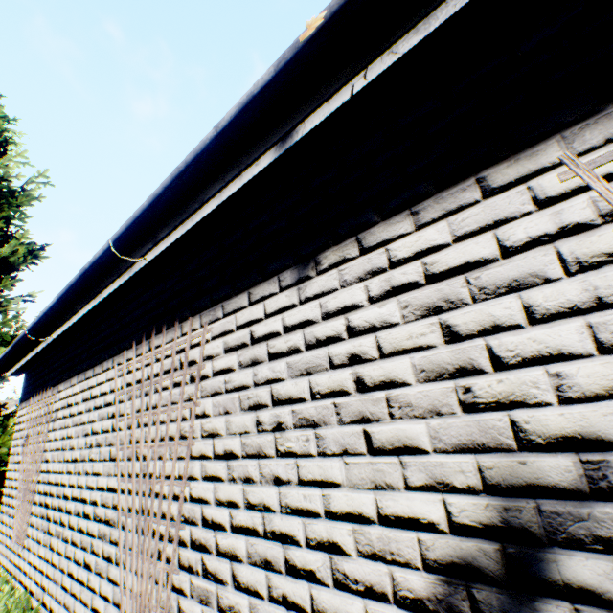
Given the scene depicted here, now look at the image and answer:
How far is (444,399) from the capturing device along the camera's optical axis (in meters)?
1.06

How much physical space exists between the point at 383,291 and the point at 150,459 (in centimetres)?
209

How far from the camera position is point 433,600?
0.98m

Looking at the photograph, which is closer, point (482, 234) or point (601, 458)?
point (601, 458)

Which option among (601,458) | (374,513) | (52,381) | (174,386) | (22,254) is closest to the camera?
(601,458)

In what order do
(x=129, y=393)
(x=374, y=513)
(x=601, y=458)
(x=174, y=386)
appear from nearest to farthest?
(x=601, y=458) → (x=374, y=513) → (x=174, y=386) → (x=129, y=393)

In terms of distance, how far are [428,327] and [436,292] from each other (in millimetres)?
132

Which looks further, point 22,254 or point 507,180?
point 22,254

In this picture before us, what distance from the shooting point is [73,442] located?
3318mm

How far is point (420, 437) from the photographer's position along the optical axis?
1.09 meters

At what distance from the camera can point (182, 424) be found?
2.05 meters

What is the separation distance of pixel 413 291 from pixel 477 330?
0.27 metres

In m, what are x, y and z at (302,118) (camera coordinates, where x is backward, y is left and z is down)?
(-1.46, 0.02, -0.90)

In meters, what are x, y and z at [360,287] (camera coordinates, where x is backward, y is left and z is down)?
(-1.36, -0.24, -0.08)

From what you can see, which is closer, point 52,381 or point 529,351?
point 529,351

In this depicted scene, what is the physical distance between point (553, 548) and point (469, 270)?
824mm

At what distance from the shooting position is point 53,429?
3861 millimetres

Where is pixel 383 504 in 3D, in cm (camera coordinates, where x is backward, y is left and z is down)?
(-113, -28, 73)

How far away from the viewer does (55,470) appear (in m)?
3.53

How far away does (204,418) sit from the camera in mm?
1909

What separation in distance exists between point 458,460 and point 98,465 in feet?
10.3

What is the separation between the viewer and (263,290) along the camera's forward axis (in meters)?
1.77

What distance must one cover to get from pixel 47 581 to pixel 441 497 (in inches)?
167
